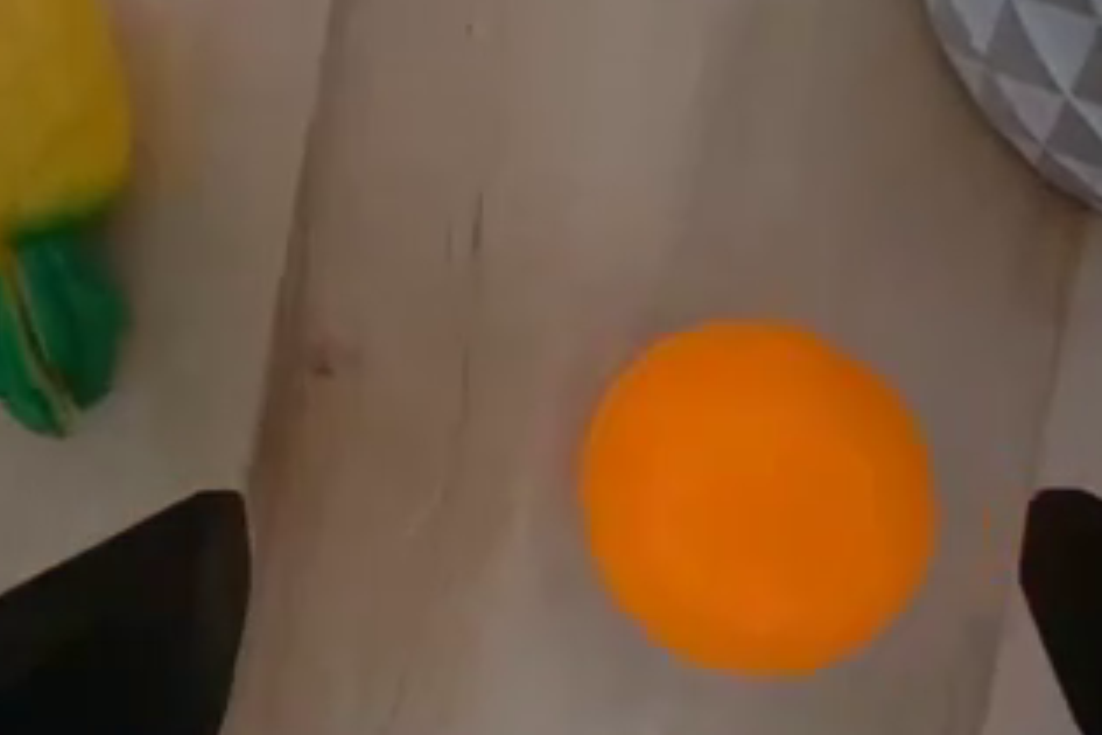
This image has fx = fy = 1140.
How wide does the orange ball measure? 0.052 m
